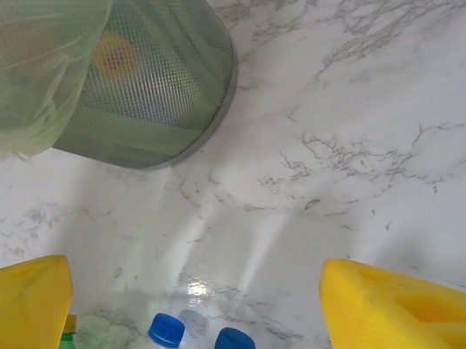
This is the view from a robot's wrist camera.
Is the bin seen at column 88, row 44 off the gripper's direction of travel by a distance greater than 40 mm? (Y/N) Y
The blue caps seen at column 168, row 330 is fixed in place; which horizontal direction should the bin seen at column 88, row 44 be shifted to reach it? right
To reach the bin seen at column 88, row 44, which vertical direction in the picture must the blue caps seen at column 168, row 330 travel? up
